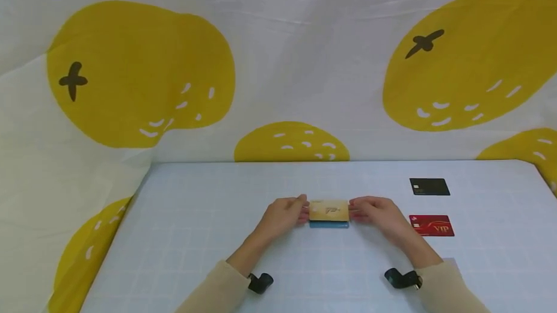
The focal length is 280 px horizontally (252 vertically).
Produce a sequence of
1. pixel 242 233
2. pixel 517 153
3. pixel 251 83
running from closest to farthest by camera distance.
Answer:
1. pixel 251 83
2. pixel 242 233
3. pixel 517 153

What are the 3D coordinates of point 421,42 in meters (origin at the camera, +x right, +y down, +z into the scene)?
(0.241, -0.214, 0.464)

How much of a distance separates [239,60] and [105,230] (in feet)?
1.53

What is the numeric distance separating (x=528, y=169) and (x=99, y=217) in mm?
986

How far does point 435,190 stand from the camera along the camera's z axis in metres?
0.65

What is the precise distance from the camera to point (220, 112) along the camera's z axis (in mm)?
622

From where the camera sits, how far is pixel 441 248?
0.57 meters

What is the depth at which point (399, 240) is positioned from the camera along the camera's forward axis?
19.19 inches

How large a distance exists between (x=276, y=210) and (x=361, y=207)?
0.17m

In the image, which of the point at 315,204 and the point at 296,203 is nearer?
the point at 296,203

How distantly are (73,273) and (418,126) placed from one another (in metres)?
0.75

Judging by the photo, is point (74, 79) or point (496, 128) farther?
point (496, 128)

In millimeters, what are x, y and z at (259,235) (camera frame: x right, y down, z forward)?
(-34, 153, 485)

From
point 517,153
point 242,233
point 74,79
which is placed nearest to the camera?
point 74,79

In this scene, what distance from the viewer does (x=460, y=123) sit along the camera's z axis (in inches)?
23.89

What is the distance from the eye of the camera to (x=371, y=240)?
572 millimetres

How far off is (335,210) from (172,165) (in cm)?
44.6

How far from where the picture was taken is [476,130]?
622 millimetres

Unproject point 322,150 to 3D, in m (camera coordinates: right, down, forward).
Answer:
(0.113, -0.017, 0.709)

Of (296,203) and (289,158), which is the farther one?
(289,158)

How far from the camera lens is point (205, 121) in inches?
25.47

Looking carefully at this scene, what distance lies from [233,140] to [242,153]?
59mm

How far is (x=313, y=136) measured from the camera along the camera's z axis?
0.67 m
